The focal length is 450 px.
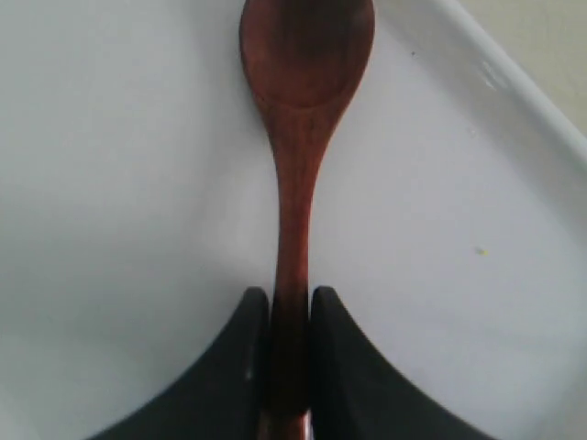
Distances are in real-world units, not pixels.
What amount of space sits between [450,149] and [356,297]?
0.06 m

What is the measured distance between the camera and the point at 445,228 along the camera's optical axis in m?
0.14

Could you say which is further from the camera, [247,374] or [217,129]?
[217,129]

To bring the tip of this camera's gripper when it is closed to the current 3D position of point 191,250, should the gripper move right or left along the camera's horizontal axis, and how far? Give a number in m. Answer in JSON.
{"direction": "left", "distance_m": 0.028}

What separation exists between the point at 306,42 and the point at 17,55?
0.09 m

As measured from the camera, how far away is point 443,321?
0.439 feet

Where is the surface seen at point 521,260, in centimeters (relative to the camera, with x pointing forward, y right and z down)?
(14.0, 7.0, 1.8)

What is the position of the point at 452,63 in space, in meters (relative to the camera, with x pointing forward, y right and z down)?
(0.149, 0.053, -0.045)

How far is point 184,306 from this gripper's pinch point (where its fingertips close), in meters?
0.03

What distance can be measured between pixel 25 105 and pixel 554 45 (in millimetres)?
171

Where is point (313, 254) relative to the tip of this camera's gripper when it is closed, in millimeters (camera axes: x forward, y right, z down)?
(14, 7, -16)

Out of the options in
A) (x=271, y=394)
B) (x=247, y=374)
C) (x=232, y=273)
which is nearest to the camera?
(x=247, y=374)

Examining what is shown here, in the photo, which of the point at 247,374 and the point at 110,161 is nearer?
the point at 247,374

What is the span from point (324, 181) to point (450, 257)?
45 mm

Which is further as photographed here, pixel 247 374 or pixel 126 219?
pixel 126 219

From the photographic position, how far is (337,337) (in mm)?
92

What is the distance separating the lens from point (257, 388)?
0.08m

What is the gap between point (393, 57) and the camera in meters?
0.15

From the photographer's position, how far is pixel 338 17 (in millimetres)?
116

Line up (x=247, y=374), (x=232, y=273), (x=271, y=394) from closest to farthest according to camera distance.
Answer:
(x=247, y=374)
(x=271, y=394)
(x=232, y=273)

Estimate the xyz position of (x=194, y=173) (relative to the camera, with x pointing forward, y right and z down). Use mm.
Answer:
(135, -29, -8)

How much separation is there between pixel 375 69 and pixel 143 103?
0.07m

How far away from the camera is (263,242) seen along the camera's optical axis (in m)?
0.13

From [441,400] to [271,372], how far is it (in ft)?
0.19

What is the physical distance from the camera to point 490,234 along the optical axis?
5.54 inches

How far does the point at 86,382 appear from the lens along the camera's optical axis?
0.396 ft

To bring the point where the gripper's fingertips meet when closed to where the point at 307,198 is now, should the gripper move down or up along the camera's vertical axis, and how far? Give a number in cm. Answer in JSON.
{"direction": "up", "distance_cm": 3.3}
